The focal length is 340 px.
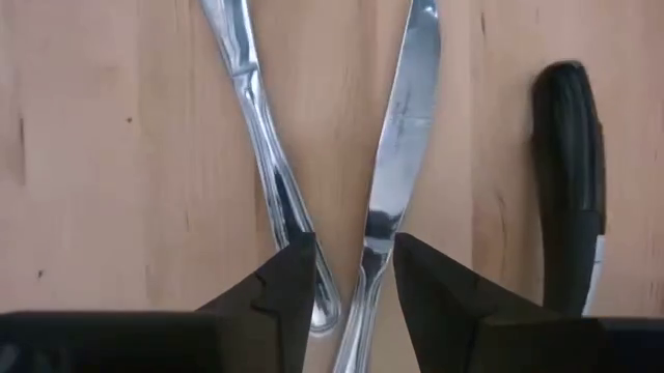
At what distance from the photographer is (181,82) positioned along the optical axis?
0.451ft

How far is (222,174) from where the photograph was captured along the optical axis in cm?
13.9

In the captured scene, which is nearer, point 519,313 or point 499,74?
point 519,313

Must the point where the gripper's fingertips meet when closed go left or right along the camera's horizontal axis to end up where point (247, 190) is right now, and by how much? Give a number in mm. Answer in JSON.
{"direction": "left", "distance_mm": 44}

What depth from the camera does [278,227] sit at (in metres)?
0.14

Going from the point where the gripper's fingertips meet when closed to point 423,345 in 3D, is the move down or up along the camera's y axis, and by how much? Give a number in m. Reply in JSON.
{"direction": "down", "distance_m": 0.021}

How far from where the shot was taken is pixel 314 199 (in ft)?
0.46

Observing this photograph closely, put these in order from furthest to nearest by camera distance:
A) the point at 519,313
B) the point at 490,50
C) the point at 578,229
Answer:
the point at 490,50
the point at 578,229
the point at 519,313

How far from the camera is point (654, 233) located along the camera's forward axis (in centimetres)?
14.7

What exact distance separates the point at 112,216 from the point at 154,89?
0.06m

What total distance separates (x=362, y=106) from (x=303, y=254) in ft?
0.26

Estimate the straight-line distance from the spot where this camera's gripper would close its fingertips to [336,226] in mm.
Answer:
33

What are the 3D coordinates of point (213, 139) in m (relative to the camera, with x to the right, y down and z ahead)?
(-0.048, -0.020, 0.138)

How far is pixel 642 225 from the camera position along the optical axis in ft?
0.48

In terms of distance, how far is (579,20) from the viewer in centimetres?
14.4

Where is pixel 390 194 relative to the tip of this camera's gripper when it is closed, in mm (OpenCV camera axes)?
(14, -16, 27)

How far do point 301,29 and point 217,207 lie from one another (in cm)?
8.2

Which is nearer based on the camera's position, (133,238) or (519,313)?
(519,313)

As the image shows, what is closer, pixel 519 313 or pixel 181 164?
pixel 519 313

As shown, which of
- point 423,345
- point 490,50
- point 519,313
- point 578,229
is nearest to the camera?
point 519,313

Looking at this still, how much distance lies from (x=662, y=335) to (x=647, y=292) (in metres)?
0.16

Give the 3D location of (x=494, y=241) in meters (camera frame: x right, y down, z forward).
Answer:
(0.071, 0.023, 0.145)

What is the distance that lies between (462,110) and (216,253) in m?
0.12

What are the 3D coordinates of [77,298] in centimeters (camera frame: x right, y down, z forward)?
(-10.4, 4.6, 13.8)

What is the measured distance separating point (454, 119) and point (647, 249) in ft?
0.34

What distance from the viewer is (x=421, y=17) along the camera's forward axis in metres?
0.14

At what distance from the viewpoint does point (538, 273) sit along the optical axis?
0.15 m
